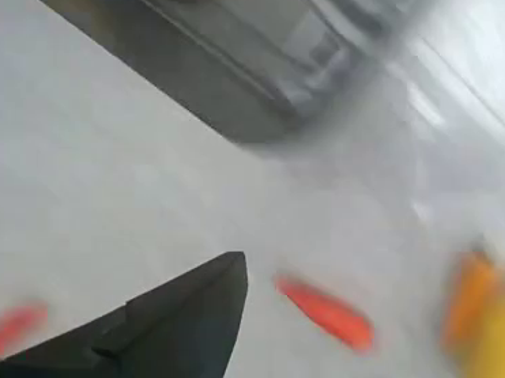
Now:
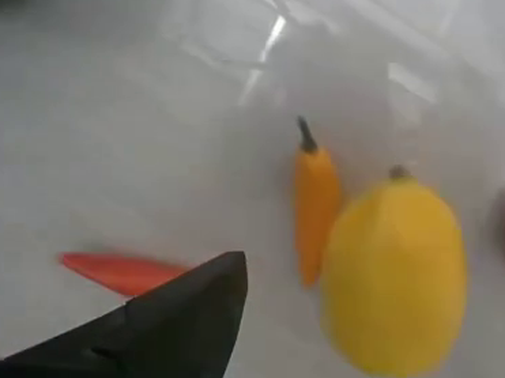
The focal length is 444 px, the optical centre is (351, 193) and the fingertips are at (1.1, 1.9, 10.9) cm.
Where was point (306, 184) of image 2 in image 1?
[472, 280]
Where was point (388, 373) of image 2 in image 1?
out of view
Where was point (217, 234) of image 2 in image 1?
[391, 297]
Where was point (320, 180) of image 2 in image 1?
[483, 280]
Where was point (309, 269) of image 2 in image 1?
[450, 337]
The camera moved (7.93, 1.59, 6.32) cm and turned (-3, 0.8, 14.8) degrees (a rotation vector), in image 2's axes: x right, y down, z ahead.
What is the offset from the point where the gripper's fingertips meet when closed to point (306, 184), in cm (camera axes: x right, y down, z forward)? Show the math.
Same point in image 1: (472, 280)
Lens distortion: small
With the camera's turn undone = (472, 280) rotated by (3, -0.8, -14.8) degrees = (480, 224)
Shift in x = 480 - 306 = 174 px
Pixels from centre = 480 - 351 = 129 px
Depth = (focal length * move right - pixels from centre * move ahead) / shift = (444 * 7.93 - 129 * 6.32) / 174 = (3520.92 - 815.28) / 174 = 2705.64 / 174 = 15.5 cm
Right of the camera = (x - centre x) * depth / focal length = (306 - 351) * 15.5 / 444 = -1.6 cm
Down from the camera = (y - centre y) * depth / focal length = (184 - 193) * 15.5 / 444 = -0.3 cm
From the fingertips = (right, down, depth) - fingertips = (-1.6, -0.3, 15.5) - (1.1, 1.9, 10.9) = (-2.7, -2.2, 4.6) cm
Between the fingers? no
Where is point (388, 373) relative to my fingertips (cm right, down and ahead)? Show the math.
Same point in image 1: out of view, so can't triangulate
Estimated depth ~ 13.7 cm
Right of the camera = (x - centre x) * depth / focal length = (388 - 351) * 13.7 / 444 = 1.1 cm
Down from the camera = (y - centre y) * depth / focal length = (373 - 193) * 13.7 / 444 = 5.6 cm
From the fingertips = (right, down, depth) - fingertips = (1.1, 5.6, 13.7) - (1.1, 1.9, 10.9) = (0.0, 3.7, 2.8) cm
Between the fingers? no
